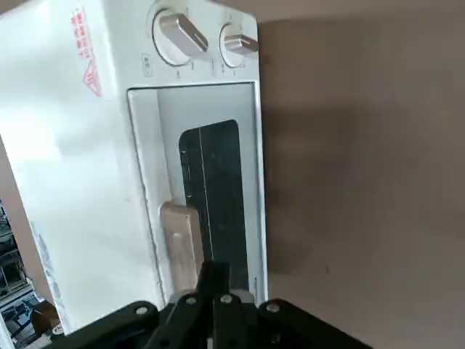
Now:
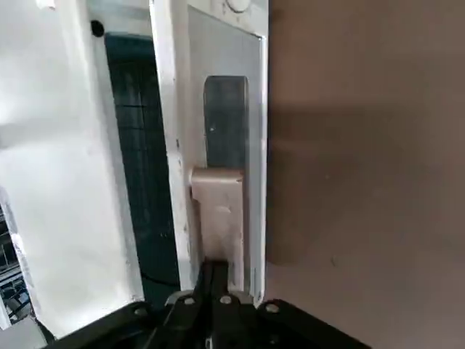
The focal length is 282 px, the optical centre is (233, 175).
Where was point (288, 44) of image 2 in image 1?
[277, 85]
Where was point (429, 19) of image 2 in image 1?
[390, 69]
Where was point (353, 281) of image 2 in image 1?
[345, 285]
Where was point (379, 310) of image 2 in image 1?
[370, 310]
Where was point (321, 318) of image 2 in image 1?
[320, 320]
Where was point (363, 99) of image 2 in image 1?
[343, 131]
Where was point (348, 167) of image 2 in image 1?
[334, 187]
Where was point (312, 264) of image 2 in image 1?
[309, 272]
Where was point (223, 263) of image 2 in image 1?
on the gripper
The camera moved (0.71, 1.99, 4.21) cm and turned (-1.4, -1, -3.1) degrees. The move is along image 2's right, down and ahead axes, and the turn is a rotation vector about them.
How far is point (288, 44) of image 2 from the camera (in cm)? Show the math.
In image 1: (277, 85)
Lens distortion: small
Without the rotation = (277, 85) rotated by (1.4, 1, 3.1) degrees = (287, 80)
Disparity in y = 80 − 44 = 36 px
Pixels from centre = 80 − 175 = -95 px
Depth = (focal length × move down − pixels from centre × move ahead) ÷ disparity = (282 × 1.99 − (-95) × 4.21) ÷ 36 = (561.18 − (-399.95)) ÷ 36 = 961.13 ÷ 36 = 26.7 cm
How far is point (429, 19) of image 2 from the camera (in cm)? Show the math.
In image 1: (390, 69)
Lens distortion: small
Without the rotation = (390, 69) rotated by (1.4, 1, 3.1) degrees = (404, 69)
Disparity in y = 69 − 19 = 50 px
Pixels from centre = 69 − 175 = -106 px
Depth = (focal length × move down − pixels from centre × move ahead) ÷ disparity = (282 × 1.99 − (-106) × 4.21) ÷ 50 = (561.18 − (-446.26)) ÷ 50 = 1007.44 ÷ 50 = 20.1 cm
